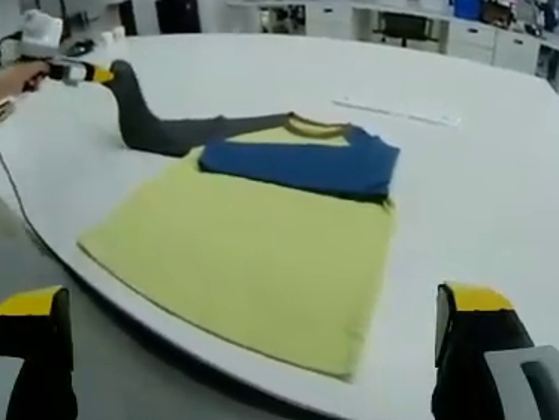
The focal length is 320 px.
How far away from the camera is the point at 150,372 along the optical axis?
27.9 centimetres

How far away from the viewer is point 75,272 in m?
0.346

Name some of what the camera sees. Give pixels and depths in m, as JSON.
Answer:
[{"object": "white desk", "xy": [499, 198], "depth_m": 0.409}]

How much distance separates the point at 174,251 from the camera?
1.210 ft

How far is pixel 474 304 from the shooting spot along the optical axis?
90 millimetres

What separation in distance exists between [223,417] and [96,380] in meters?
0.140

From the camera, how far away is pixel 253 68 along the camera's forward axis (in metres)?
0.863

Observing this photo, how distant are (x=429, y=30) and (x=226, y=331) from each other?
11.302ft

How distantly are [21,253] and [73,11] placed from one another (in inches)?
262.11

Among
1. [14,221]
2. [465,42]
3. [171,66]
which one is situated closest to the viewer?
[14,221]

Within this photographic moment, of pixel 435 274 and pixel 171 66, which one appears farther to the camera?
pixel 171 66

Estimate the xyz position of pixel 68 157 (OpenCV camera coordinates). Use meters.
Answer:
(-0.433, -0.091, 0.541)

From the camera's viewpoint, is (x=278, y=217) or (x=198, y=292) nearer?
(x=198, y=292)

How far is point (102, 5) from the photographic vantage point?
14.751 feet

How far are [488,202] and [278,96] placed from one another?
0.505 metres

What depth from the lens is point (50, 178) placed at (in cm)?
48.9

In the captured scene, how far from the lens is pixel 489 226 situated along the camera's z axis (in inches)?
14.66

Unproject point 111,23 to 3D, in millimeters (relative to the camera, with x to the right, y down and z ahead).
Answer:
(-3127, -3379, 4518)
